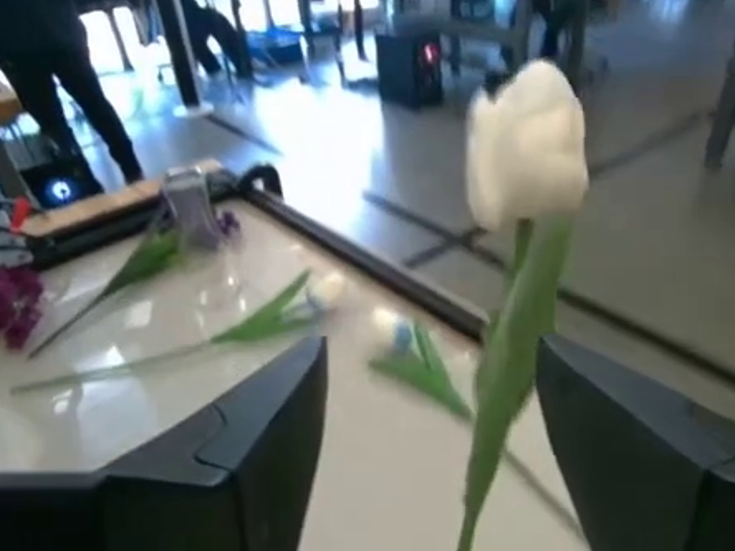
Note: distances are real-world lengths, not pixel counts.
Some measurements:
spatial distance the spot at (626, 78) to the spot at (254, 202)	3.9 m
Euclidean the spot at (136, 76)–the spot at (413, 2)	2.2 m
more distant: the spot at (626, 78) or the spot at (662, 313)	the spot at (626, 78)
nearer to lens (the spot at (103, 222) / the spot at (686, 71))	the spot at (103, 222)
